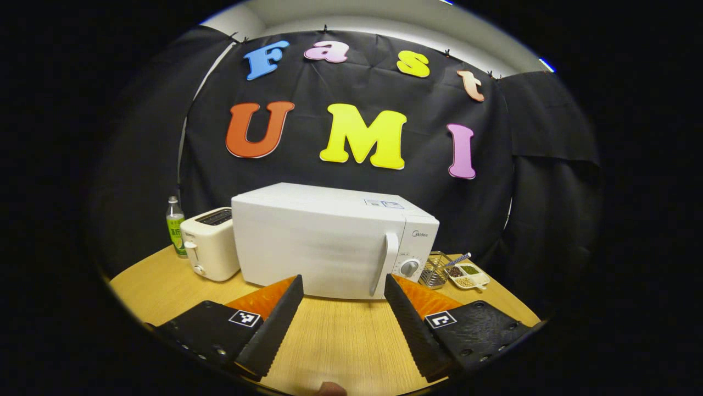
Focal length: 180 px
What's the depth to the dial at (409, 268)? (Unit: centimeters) Roughly 30.8 cm from the viewpoint.
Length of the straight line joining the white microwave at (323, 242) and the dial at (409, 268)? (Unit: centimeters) My estimate is 17.7 cm.
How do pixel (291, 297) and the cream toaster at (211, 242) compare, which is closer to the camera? Pixel (291, 297) is closest.
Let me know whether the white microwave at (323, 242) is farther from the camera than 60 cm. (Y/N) N
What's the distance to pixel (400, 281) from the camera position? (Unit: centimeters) About 12.9 cm from the camera.
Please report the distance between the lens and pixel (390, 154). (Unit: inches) Roughly 25.5 in.
